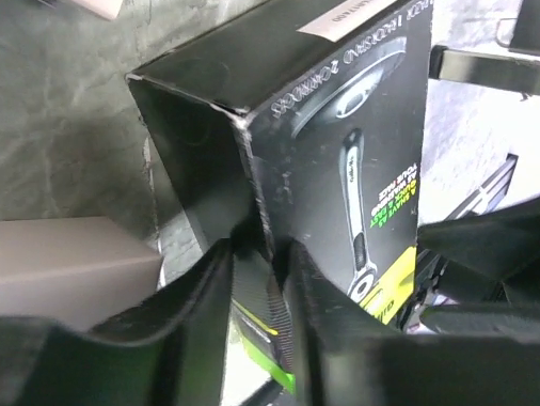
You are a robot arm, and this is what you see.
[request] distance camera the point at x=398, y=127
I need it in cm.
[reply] 16 centimetres
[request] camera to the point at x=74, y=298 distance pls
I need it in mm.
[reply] 106 millimetres
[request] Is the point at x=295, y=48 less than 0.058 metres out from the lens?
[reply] no
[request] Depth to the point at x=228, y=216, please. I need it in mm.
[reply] 138 millimetres
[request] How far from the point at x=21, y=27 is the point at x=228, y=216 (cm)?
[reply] 8 centimetres
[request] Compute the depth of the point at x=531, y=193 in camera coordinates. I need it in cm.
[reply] 68 centimetres
